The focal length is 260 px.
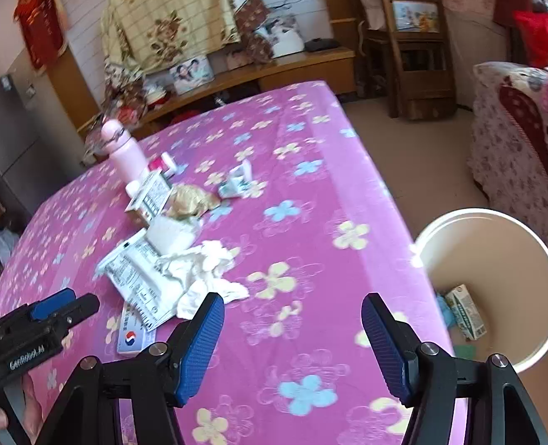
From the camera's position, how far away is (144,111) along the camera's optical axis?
1.345 metres

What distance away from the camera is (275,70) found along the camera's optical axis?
122.2 centimetres

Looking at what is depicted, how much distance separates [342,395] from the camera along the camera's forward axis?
0.157 meters

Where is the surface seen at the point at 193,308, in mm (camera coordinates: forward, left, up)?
(229, 78, -82)

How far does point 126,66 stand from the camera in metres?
1.210

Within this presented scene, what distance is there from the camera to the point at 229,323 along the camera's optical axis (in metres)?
0.230

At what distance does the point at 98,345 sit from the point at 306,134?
47.3 cm

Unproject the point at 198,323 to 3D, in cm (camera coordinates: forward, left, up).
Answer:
(8.9, 2.9, -3.8)

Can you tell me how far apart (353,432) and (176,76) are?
1770mm

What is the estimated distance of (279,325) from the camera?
0.707 feet

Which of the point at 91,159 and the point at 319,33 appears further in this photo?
the point at 91,159

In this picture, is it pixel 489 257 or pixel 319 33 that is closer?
pixel 489 257

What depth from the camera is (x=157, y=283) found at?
9.95 inches

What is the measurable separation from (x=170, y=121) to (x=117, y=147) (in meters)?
1.208

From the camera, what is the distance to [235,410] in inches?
6.67

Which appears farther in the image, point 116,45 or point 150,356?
point 116,45

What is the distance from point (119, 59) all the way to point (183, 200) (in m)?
1.533

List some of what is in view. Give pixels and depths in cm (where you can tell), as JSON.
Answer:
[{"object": "cream bin", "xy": [494, 253], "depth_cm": 32.3}, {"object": "green-white carton", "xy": [465, 311], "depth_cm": 37.8}, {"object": "tissue", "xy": [207, 270], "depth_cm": 24.1}, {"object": "covered sofa", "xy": [536, 137]}, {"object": "cloth", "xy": [307, 228], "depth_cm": 28.5}]
